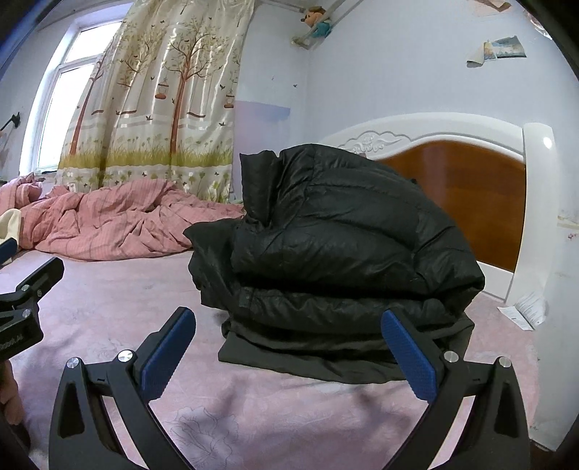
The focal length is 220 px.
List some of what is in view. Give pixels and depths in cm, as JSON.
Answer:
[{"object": "wooden headboard", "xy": [463, 188], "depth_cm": 47.2}, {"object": "pink bedsheet", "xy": [108, 325], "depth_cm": 22.5}]

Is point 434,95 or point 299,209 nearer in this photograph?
point 299,209

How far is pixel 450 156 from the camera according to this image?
499mm

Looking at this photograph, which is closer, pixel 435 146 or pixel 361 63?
pixel 435 146

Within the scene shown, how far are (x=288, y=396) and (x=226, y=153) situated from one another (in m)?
1.386

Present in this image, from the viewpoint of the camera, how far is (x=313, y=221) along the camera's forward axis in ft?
0.598

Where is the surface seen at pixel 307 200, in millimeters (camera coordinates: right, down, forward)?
(18, -40, 201)

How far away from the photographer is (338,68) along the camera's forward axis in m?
1.030

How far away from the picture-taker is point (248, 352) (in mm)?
213

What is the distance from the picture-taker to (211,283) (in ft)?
0.654

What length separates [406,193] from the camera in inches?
7.90

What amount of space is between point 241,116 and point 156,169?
2.155ft

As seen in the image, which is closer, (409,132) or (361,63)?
(409,132)

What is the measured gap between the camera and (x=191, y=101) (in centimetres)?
106.9

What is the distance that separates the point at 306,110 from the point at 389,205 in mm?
1529

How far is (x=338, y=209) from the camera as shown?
0.185m

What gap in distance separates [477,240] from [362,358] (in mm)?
510

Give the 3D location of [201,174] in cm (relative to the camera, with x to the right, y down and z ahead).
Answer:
(-52.1, -41.7, 121.2)
